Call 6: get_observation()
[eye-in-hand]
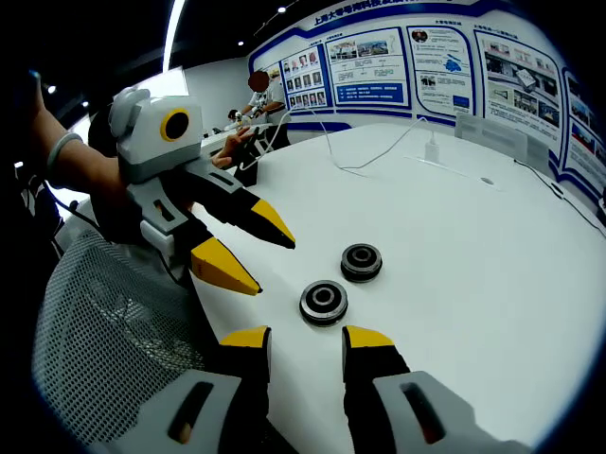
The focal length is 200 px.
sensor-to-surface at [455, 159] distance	46.0 cm
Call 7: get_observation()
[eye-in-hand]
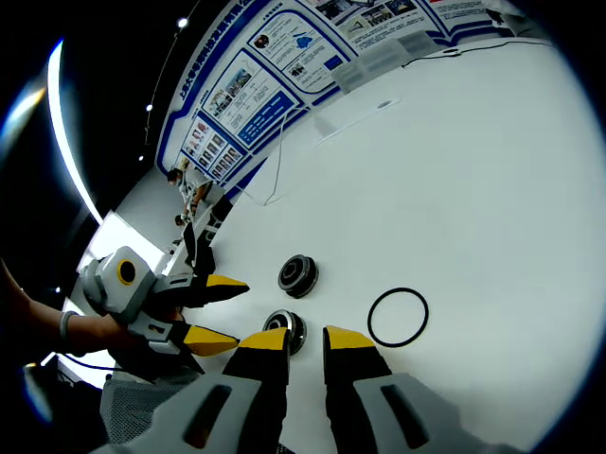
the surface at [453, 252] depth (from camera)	11.4 cm
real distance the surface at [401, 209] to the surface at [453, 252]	7.2 cm
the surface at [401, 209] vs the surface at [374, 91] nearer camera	The surface at [401, 209]
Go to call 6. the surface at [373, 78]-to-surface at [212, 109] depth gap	161.9 cm
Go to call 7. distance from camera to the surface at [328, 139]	48.4 cm
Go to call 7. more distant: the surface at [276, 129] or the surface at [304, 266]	The surface at [276, 129]
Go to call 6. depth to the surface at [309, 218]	30.4 cm
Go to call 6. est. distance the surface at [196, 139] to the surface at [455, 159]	65.8 cm
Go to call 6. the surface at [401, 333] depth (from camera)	14.5 cm
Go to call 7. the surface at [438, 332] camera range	9.1 cm
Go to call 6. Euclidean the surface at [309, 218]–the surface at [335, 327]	17.8 cm
